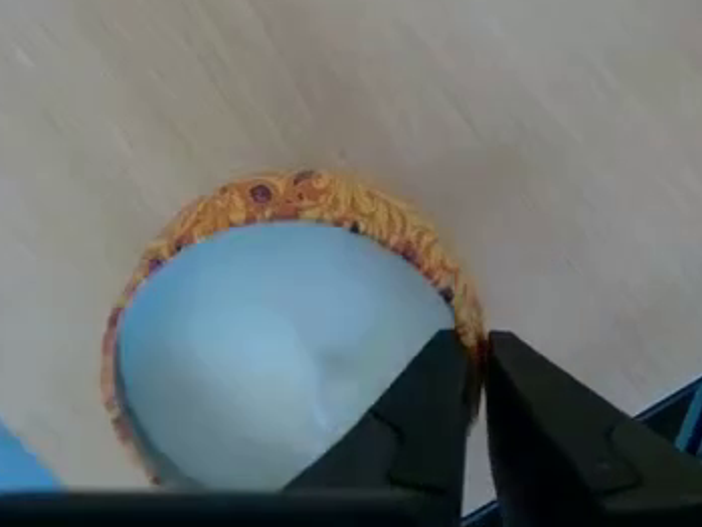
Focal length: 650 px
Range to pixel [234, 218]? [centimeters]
11.8 cm.

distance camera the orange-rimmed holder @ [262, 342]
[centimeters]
12.6 cm.

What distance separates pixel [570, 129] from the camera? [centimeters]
13.9 cm.

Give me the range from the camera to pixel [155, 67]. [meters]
0.142 m.

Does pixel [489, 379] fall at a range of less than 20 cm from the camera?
Yes.

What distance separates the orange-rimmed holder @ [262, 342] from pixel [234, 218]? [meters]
0.025 m.

